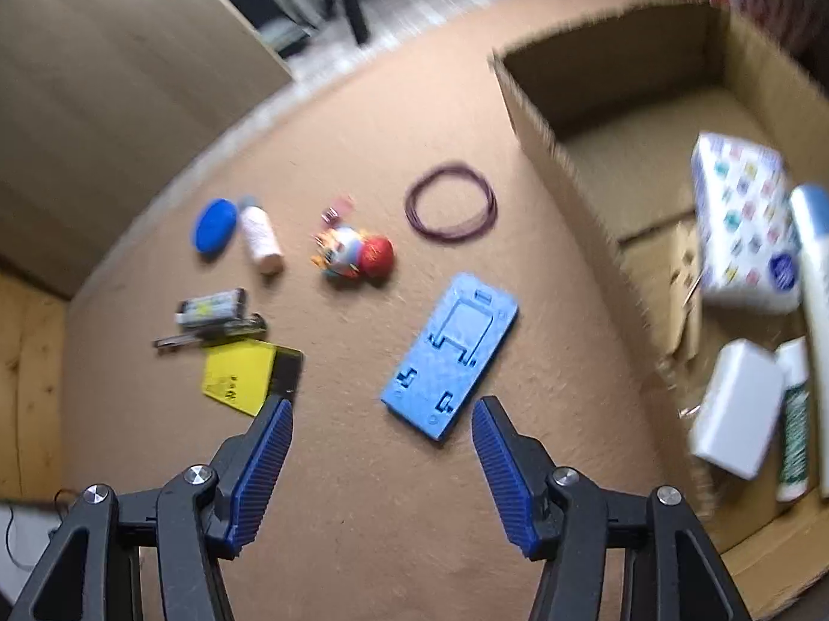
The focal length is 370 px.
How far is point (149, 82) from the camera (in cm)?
27.4
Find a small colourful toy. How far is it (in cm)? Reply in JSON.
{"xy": [358, 253], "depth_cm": 20.3}
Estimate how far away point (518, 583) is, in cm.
13.0
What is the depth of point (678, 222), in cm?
13.4
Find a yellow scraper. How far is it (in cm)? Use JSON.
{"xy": [249, 370], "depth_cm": 23.6}
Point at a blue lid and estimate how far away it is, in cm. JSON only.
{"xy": [213, 225], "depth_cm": 28.4}
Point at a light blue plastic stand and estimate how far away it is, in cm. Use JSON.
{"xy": [451, 356], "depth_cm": 17.2}
